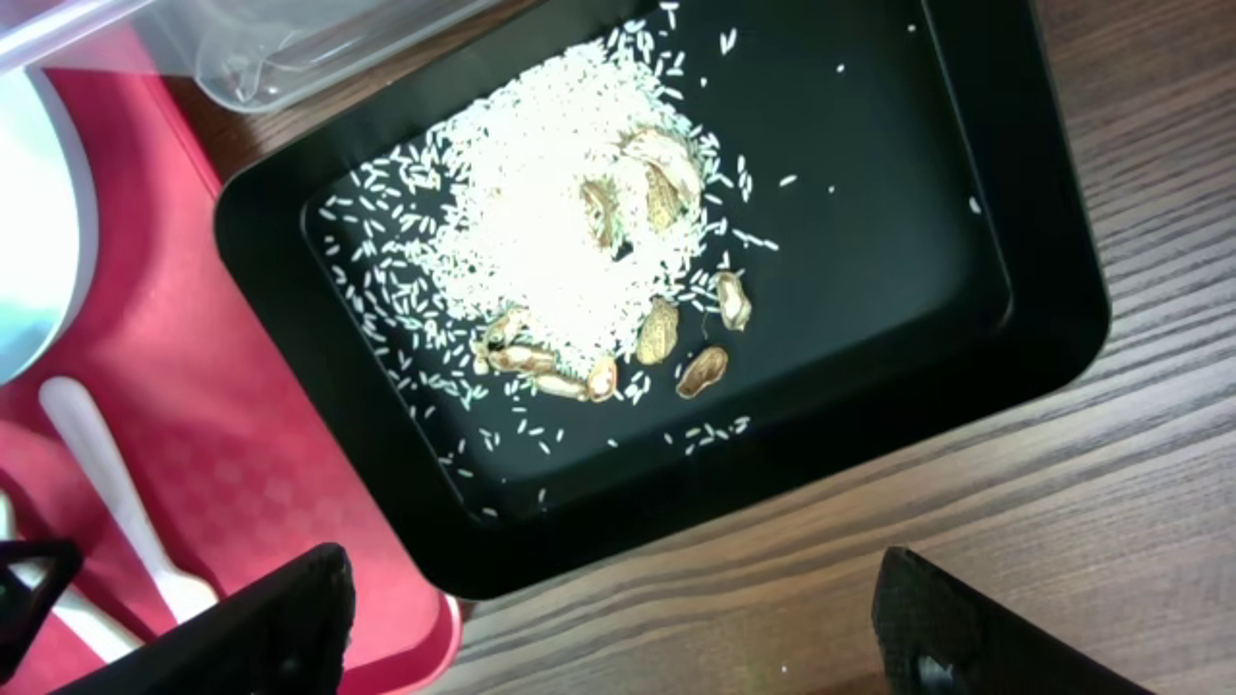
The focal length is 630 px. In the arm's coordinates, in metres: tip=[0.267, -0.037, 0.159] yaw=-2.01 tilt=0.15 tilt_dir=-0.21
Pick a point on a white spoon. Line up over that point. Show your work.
White spoon: at (70, 408)
Going straight down, the gripper lands at: (628, 321)
Gap right in the picture ≈ -0.247 m
Gap up in the picture ≈ -0.045 m
Picture right, in the arm's axes = (cos(yaw), sin(yaw)) = (cos(-2.01), sin(-2.01)) = (-0.425, -0.905)
Picture up, in the arm's axes = (-sin(yaw), cos(yaw)) = (0.905, -0.425)
Move = gap right × picture right + gap up × picture up = -0.247 × (-0.425, -0.905) + (-0.045) × (0.905, -0.425) = (0.064, 0.243) m
New position = tip + move = (0.267, -0.037) + (0.064, 0.243) = (0.331, 0.206) m
Length of the move = √(0.064² + 0.243²) = 0.251 m
Lined up already (within 0.02 m)? 0.251 ≥ 0.02, so no
